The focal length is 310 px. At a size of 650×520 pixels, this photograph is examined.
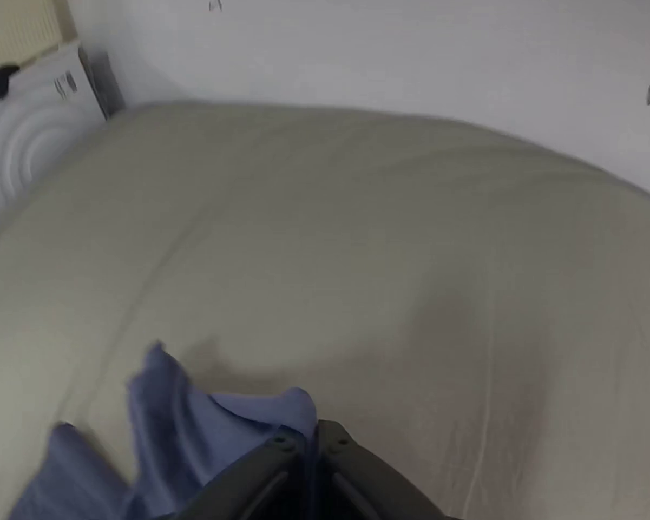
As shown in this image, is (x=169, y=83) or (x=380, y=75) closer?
(x=380, y=75)

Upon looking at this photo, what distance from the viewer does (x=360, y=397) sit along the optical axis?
21.6 centimetres

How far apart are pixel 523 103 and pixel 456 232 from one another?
0.42 metres

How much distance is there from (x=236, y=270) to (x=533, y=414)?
1.020ft

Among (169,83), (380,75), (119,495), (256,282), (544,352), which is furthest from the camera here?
(169,83)

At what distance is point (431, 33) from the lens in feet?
1.61

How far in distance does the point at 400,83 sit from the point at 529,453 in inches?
26.71

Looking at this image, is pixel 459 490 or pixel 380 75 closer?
pixel 459 490

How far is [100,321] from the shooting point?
11.41 inches

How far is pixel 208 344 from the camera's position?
0.851ft

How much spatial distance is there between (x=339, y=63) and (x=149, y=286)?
2.021ft

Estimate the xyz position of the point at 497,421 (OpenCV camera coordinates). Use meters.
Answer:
(0.132, 0.119, 0.188)

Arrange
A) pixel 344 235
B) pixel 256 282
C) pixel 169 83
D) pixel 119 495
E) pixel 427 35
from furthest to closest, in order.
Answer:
pixel 169 83 → pixel 427 35 → pixel 344 235 → pixel 256 282 → pixel 119 495

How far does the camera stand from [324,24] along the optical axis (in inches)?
22.22

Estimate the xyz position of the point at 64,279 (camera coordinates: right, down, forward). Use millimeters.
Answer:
(-387, 18, 349)

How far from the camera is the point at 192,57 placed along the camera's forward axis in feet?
2.48

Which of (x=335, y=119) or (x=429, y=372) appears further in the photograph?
(x=335, y=119)

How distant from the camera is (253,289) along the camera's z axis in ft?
0.98

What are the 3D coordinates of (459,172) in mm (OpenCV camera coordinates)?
(193, -128, 409)

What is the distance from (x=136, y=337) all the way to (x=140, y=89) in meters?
1.12

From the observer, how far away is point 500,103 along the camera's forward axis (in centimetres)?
51.8

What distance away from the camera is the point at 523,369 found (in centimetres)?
21.1

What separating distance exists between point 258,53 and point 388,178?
0.57m
